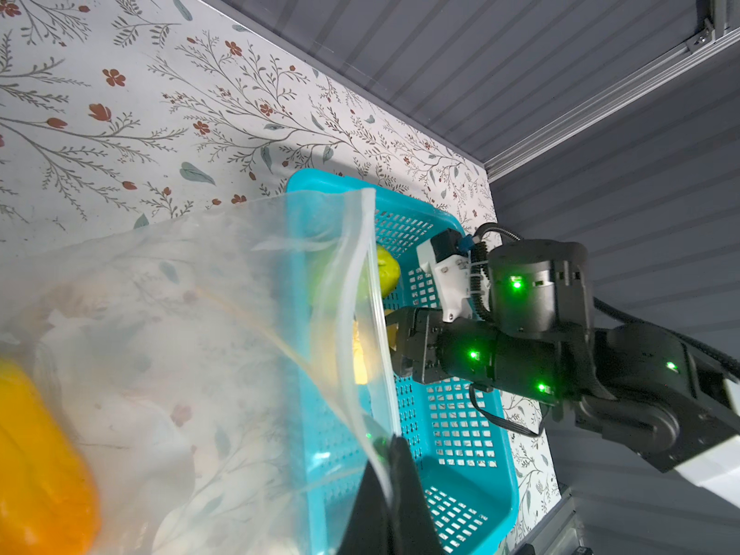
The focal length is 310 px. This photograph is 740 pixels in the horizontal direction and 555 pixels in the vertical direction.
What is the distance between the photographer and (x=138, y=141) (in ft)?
0.989

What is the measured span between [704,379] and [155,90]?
0.505 m

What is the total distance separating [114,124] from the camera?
11.55 inches

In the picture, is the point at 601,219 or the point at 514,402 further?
the point at 601,219

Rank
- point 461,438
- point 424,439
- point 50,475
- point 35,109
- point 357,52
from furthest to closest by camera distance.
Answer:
point 357,52
point 424,439
point 461,438
point 35,109
point 50,475

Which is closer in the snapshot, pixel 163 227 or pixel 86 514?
pixel 86 514

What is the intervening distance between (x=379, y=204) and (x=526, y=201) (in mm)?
578

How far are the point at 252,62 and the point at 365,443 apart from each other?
462 millimetres

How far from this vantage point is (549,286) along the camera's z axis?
192mm

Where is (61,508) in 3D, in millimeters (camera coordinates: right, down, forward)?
(-169, 119, 181)

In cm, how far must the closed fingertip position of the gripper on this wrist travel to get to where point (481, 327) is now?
20.7

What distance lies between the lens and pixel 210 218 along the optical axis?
313 millimetres

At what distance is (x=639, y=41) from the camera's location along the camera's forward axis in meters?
0.520

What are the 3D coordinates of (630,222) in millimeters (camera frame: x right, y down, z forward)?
(520, -102, 588)

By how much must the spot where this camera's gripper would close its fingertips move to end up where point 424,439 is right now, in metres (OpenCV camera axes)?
(0.072, 0.156, 0.328)

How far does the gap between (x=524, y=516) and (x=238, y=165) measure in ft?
2.184

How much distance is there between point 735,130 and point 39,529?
917mm

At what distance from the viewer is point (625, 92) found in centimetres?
59.5

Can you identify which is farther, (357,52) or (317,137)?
(357,52)

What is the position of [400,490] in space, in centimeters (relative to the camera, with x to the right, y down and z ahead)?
(0.7, 4.6, 7.1)

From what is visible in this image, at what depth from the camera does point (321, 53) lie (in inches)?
19.66

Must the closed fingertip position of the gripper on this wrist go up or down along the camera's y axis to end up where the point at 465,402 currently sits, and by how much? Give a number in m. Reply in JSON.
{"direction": "down", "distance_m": 0.100}

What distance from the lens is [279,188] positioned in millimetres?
384

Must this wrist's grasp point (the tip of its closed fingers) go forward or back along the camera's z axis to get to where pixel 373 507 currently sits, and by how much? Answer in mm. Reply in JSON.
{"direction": "back", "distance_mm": 27}

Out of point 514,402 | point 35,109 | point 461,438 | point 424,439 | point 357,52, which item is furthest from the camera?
point 514,402

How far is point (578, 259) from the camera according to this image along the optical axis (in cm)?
19.8

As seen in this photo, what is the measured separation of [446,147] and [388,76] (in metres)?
0.195
